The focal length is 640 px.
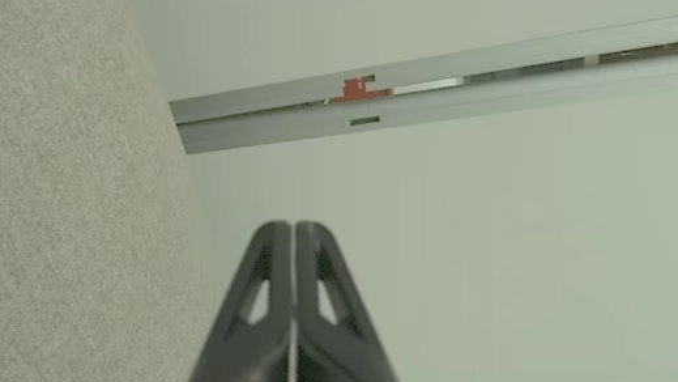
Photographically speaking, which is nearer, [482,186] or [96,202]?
[96,202]

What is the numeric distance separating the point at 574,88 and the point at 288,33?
32.8cm

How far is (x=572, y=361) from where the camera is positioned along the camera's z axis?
94.5 cm

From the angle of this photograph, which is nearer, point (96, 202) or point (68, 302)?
point (68, 302)

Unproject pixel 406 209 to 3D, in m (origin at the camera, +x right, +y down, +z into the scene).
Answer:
(0.085, 0.024, 0.828)

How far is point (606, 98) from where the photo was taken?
752 mm

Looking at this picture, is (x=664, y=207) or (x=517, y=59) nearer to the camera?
(x=517, y=59)

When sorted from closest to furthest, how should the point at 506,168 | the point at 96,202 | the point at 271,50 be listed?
the point at 96,202
the point at 271,50
the point at 506,168

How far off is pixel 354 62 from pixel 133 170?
43.7cm

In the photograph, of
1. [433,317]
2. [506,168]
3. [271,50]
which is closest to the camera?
[271,50]

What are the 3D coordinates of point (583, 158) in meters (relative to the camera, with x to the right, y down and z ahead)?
(0.288, -0.038, 0.789)

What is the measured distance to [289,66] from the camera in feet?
2.41

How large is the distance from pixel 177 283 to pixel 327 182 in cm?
44.9

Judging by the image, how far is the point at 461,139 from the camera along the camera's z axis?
0.78 metres

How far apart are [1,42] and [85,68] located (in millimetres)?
65

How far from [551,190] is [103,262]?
64.1 cm

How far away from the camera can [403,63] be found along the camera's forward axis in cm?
73.1

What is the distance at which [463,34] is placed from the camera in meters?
0.71

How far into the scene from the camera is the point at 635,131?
0.77 m

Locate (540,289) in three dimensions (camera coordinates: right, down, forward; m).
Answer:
(0.269, 0.133, 0.886)

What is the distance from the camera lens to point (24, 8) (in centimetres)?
25.1

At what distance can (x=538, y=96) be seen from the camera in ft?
2.47

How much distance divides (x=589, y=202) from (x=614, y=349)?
0.826 ft
